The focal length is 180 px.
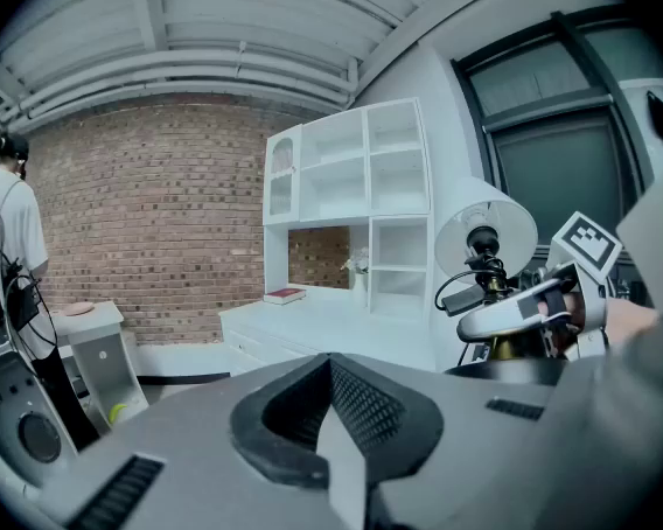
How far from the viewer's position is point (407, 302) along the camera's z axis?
949mm

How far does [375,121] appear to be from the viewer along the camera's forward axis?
844 mm

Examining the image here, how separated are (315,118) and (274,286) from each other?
1.663 metres

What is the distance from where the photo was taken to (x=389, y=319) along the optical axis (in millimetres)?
795

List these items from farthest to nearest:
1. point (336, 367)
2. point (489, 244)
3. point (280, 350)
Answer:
point (280, 350), point (489, 244), point (336, 367)

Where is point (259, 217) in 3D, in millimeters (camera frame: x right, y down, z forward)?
(-572, -378, 1316)

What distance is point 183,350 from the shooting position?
104.3 centimetres

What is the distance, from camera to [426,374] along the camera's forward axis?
7.5 cm

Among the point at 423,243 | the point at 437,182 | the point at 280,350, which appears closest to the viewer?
the point at 280,350

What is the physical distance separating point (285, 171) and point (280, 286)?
800mm

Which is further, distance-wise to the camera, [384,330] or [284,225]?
[284,225]

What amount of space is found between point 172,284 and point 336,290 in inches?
48.19

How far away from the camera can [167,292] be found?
3.339ft

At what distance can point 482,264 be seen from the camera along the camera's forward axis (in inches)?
7.62

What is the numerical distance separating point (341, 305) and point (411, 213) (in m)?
0.635

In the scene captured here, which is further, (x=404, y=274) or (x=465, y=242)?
(x=404, y=274)

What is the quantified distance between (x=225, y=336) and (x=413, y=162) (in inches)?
54.32

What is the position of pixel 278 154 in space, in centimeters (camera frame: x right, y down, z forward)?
(-34.9, -73.4, 102.5)

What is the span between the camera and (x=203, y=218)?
111.7cm

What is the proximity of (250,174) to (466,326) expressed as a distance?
61.65 inches

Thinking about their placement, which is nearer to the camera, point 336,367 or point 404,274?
point 336,367

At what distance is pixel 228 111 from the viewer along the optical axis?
3.560ft

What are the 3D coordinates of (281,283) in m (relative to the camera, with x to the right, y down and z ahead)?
(-0.370, 0.136, 1.282)
